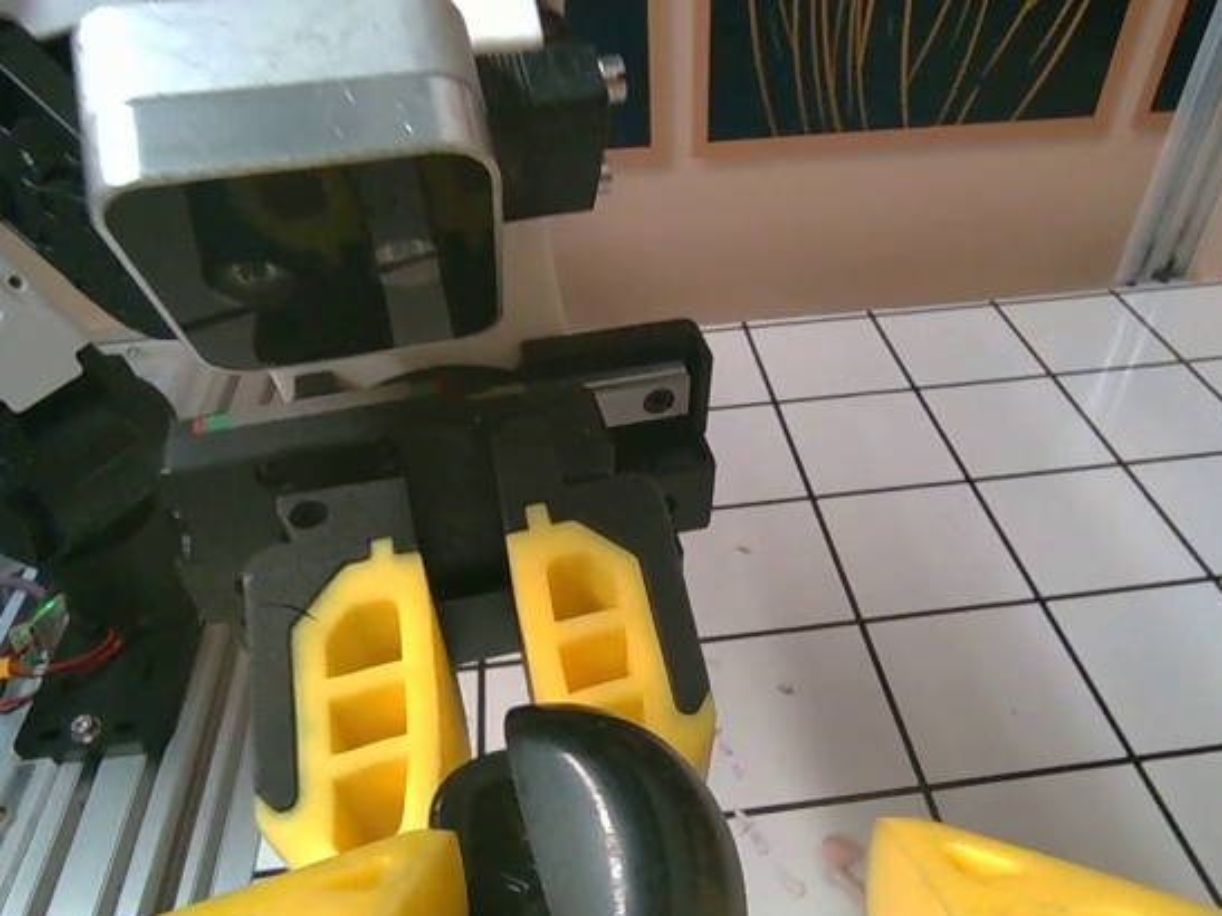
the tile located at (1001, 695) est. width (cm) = 9.4
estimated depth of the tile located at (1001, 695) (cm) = 43.2
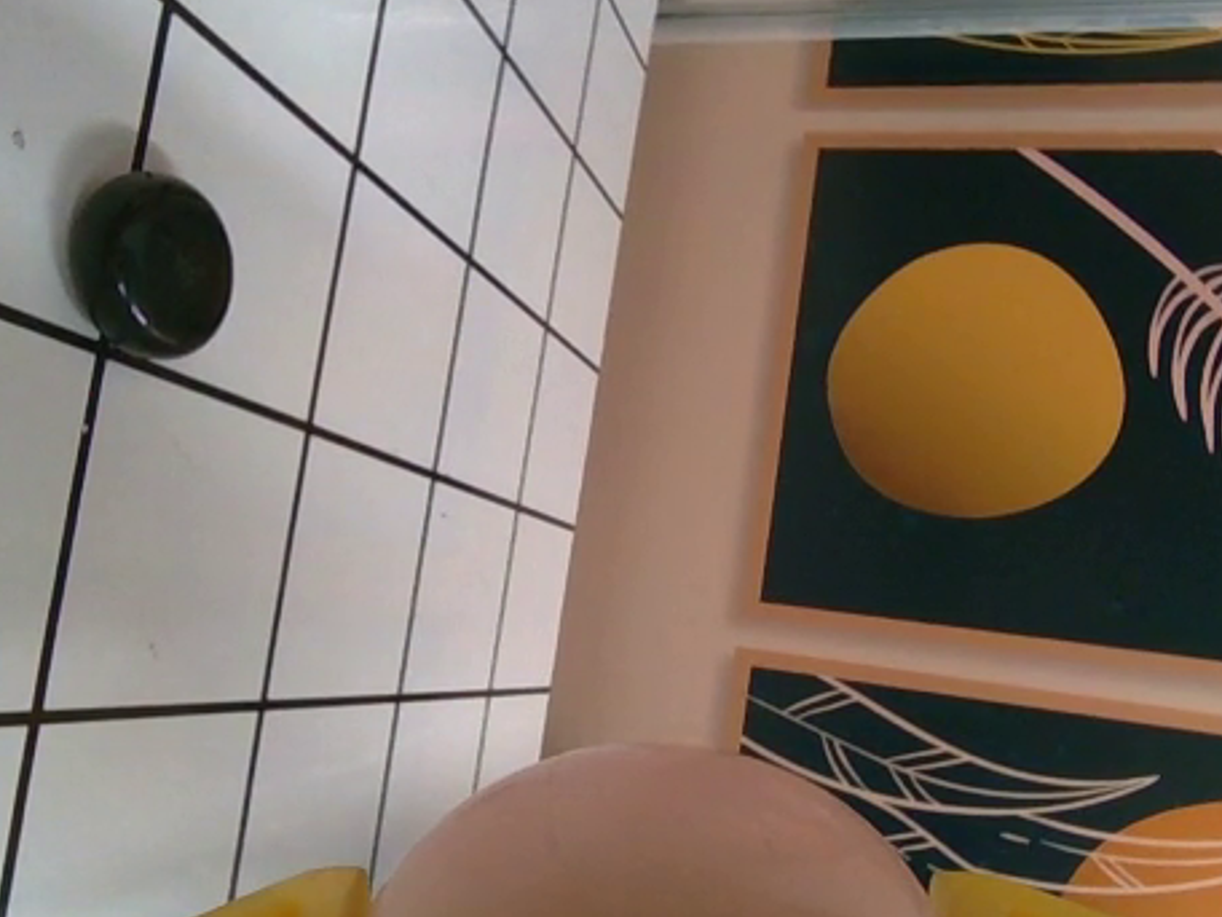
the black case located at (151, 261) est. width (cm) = 4.4
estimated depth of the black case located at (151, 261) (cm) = 27.4
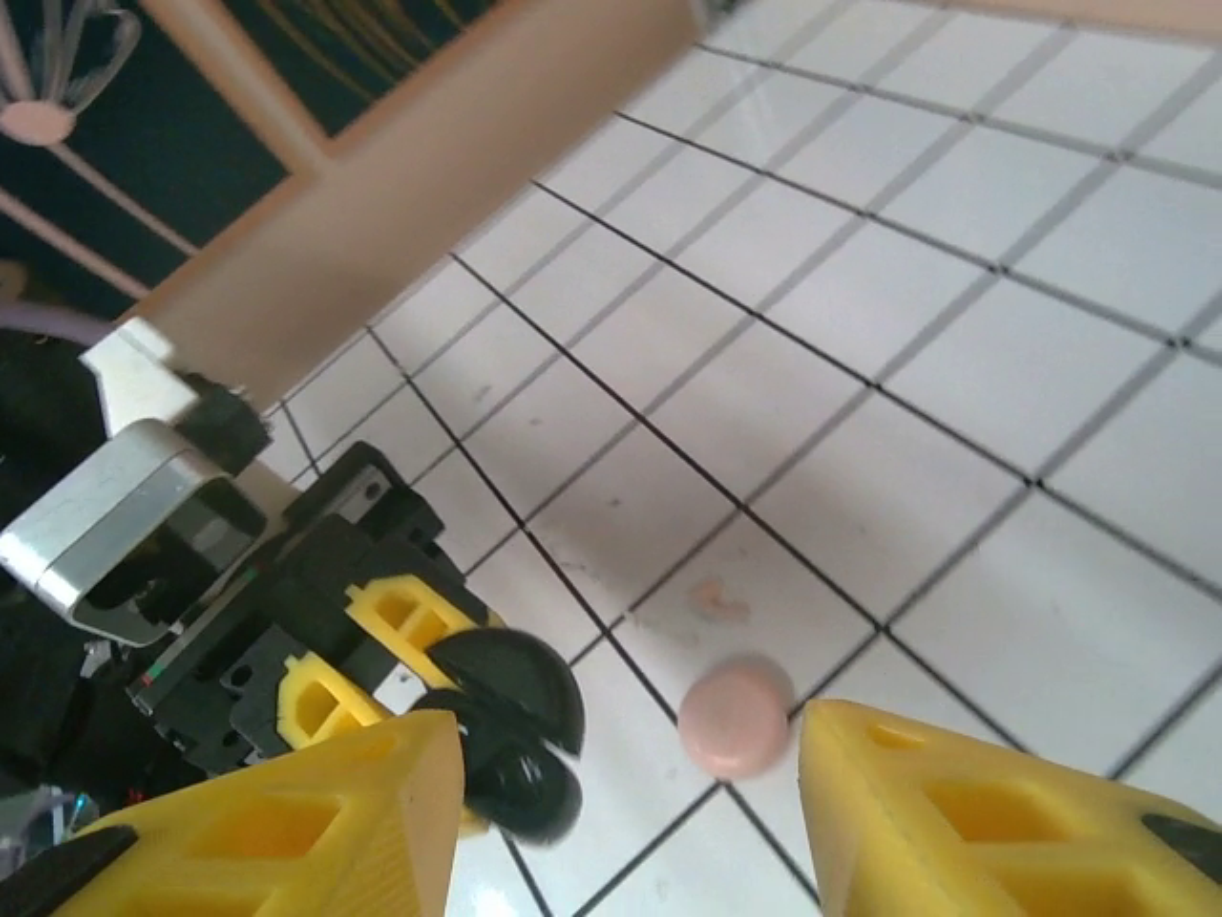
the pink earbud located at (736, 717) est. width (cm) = 6.0
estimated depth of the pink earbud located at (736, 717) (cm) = 33.4
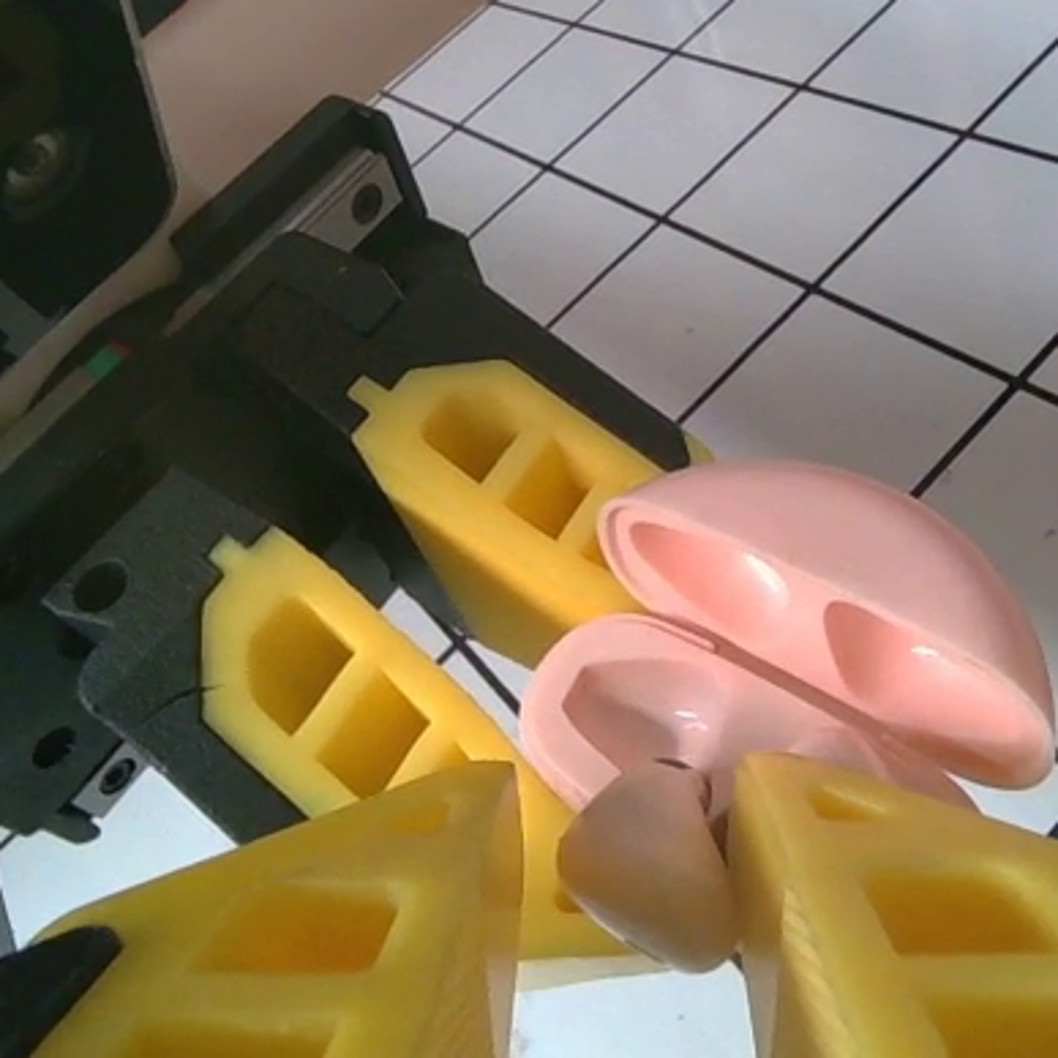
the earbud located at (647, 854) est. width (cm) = 1.3
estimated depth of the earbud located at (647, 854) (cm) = 8.9
